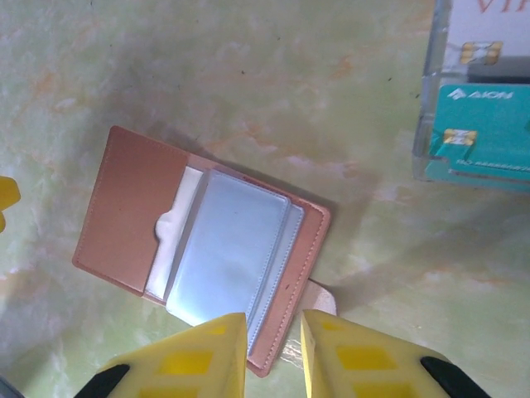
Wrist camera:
Input: Would an arrow drawn from the gripper pointing away from the white card at pixel x=489, y=33 aim to the left or right?
Output: left
Input: Coming at the teal card at pixel x=484, y=137 from the side opposite the gripper: is that from the right or left in the image?
Output: right
Input: If this photo were turned upside down, which would then appear higher in it: the teal card at pixel x=484, y=137 or the white card at pixel x=489, y=33?
Output: the teal card
